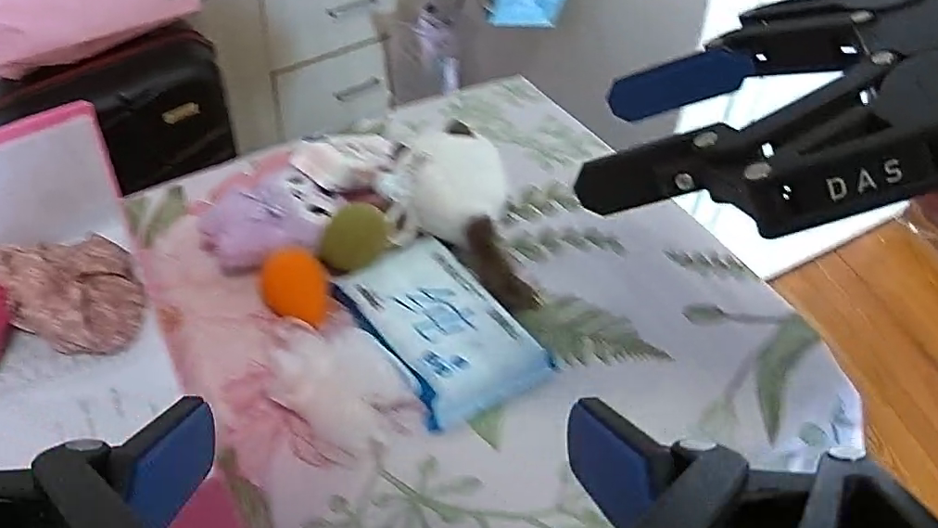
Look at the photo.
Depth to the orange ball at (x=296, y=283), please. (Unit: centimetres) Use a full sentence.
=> The depth of the orange ball at (x=296, y=283) is 41.0 centimetres.
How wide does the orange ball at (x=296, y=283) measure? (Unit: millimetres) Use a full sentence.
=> The physical width of the orange ball at (x=296, y=283) comes out to 44 millimetres.
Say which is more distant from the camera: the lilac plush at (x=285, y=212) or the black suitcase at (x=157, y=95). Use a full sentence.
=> In this photo, of the lilac plush at (x=285, y=212) and the black suitcase at (x=157, y=95), the more distant one is the black suitcase.
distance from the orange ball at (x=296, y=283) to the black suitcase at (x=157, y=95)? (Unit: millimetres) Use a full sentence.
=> The distance from the orange ball at (x=296, y=283) to the black suitcase at (x=157, y=95) is 594 millimetres.
